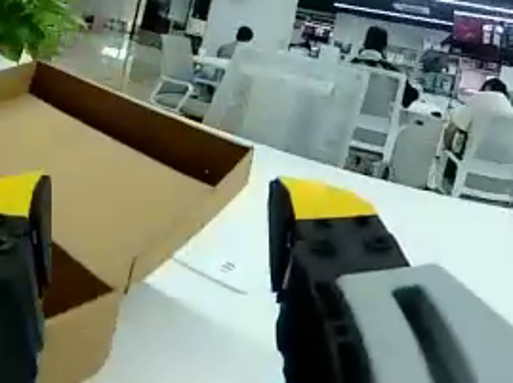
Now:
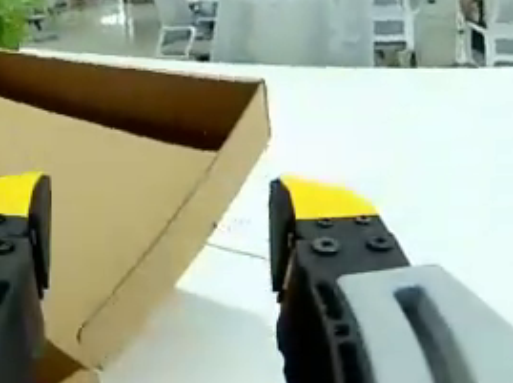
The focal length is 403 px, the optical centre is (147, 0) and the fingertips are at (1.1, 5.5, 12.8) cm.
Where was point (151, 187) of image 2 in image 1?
[156, 199]
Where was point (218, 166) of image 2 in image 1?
[210, 197]
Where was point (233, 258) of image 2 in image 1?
[193, 272]
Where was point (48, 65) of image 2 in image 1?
[88, 89]
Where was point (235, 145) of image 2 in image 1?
[224, 186]
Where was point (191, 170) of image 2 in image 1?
[189, 195]
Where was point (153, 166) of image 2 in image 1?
[159, 184]
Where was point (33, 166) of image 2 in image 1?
[55, 163]
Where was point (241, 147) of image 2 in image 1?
[226, 188]
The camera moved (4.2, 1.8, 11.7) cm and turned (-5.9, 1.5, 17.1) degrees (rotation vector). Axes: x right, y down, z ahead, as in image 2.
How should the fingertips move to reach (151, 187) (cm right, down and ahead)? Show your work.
Match in image 1: (156, 199)
Lens distortion: too large to triangulate
Depth by eye ≈ 19.9 cm
Right of the camera ≈ 0.2 cm
Down from the camera ≈ 10.1 cm
From the fingertips = (right, down, depth) − fingertips = (0.2, 10.1, 19.9) − (1.1, 5.5, 12.8) = (-0.9, 4.6, 7.1) cm
Between the fingers? no
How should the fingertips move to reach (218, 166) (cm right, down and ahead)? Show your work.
Match in image 1: (210, 197)
Lens distortion: too large to triangulate
Depth by eye ≈ 15.5 cm
Right of the camera ≈ 2.9 cm
Down from the camera ≈ 6.9 cm
From the fingertips = (right, down, depth) − fingertips = (2.9, 6.9, 15.5) − (1.1, 5.5, 12.8) = (1.8, 1.4, 2.7) cm
Between the fingers? no
